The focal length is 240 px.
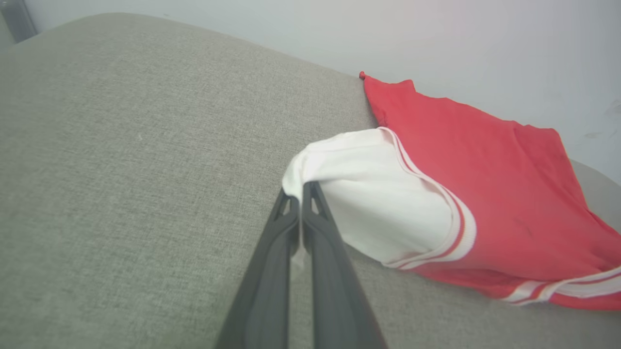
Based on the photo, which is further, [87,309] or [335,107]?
[335,107]

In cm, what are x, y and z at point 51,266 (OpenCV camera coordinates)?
(-13.6, 5.2, 11.7)

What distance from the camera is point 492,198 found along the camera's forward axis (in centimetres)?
24.4

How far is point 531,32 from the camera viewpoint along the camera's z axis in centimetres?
45.7

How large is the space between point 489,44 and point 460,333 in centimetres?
57.2

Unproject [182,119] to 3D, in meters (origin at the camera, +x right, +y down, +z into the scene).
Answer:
(-0.108, -0.041, 0.203)

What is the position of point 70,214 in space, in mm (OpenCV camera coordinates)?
(-141, 28, 134)

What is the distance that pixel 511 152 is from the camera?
339mm

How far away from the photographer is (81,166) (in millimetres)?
153

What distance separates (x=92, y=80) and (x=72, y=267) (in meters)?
0.18

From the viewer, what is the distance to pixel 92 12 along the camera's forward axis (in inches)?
19.50

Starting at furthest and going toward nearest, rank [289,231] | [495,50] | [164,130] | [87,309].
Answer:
[495,50], [164,130], [87,309], [289,231]

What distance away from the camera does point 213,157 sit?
0.607 ft

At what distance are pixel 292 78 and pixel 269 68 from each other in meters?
0.03

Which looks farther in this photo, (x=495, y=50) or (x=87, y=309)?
(x=495, y=50)

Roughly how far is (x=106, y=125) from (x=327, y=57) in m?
0.46

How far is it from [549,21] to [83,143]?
75.6 centimetres

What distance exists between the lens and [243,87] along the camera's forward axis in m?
0.26

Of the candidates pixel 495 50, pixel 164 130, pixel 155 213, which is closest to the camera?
pixel 155 213

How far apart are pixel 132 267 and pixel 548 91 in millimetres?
830

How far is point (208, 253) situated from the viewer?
142 mm

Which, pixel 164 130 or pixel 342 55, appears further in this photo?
pixel 342 55

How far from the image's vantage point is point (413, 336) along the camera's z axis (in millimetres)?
145
